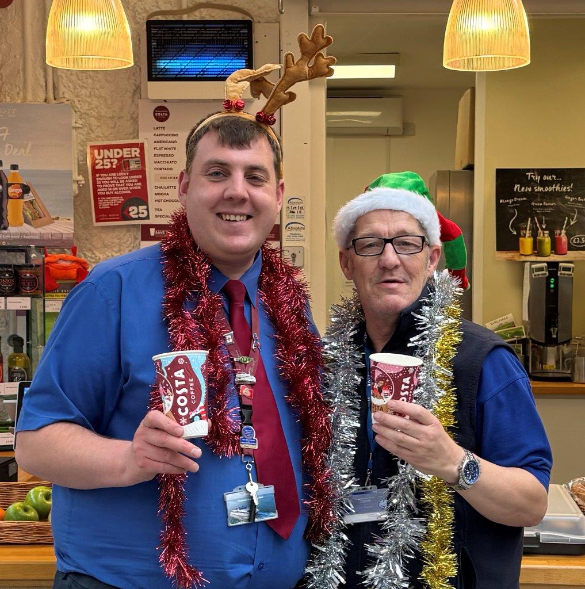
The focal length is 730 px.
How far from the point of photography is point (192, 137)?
1.77 meters

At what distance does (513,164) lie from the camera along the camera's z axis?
17.1 feet

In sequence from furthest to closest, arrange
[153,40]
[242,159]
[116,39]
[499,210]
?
[499,210] → [153,40] → [116,39] → [242,159]

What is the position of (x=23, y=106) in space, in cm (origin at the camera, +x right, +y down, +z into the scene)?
(-133, -93, 361)

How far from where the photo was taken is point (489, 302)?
5.23m

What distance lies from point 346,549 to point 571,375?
142 inches

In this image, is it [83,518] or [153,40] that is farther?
[153,40]

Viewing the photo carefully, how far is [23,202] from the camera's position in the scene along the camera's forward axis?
360 cm

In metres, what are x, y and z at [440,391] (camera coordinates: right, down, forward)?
(0.34, 0.22, 1.66)

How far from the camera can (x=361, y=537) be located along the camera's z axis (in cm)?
174

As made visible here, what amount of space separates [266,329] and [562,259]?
3731mm

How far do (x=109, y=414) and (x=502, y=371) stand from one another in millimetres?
866

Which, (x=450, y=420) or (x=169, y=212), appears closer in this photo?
(x=450, y=420)

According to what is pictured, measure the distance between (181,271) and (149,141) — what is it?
2185 mm

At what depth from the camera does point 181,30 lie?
3.62 meters

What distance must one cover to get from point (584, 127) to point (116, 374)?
4.61 m

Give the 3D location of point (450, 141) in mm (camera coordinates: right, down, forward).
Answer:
(1866, -1808, 8648)

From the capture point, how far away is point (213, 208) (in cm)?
168

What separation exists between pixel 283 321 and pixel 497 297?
3.73 meters

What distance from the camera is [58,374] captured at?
1.50 meters

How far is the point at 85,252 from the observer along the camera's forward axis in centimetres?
375

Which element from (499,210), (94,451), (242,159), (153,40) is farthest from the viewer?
(499,210)

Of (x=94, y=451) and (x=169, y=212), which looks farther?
(x=169, y=212)
